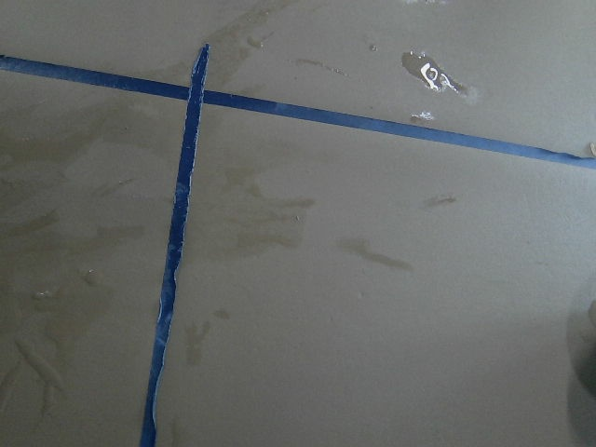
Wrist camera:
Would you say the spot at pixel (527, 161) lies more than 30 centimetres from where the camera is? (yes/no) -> Yes
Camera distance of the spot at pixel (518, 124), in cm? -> ~37.0 centimetres
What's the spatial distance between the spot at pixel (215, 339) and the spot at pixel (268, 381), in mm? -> ~48 millimetres
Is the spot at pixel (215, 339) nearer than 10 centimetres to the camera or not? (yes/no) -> No
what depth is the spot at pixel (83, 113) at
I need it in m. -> ~0.304 metres
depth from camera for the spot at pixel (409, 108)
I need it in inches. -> ~13.9 inches
